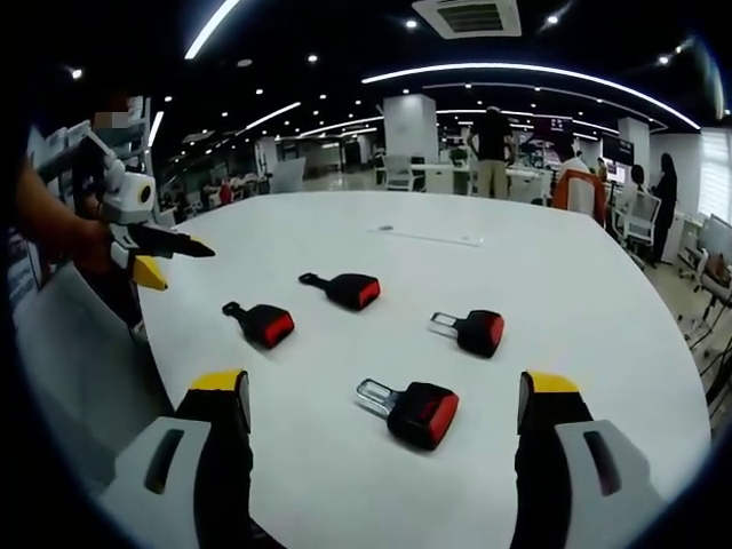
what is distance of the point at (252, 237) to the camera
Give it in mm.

727 millimeters.

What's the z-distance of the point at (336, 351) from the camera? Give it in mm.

262 millimeters.

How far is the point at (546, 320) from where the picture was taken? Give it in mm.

262 millimeters.

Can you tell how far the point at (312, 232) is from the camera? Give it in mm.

689 millimeters.

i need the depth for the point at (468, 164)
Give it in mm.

2855 millimeters.

